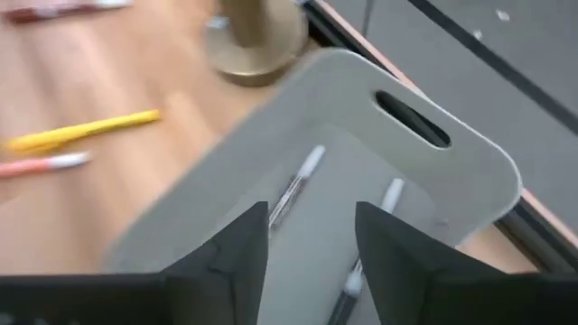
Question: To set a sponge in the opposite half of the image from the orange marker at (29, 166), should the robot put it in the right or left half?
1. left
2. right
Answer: 2

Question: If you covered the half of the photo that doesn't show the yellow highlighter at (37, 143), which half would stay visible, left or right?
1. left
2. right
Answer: 1

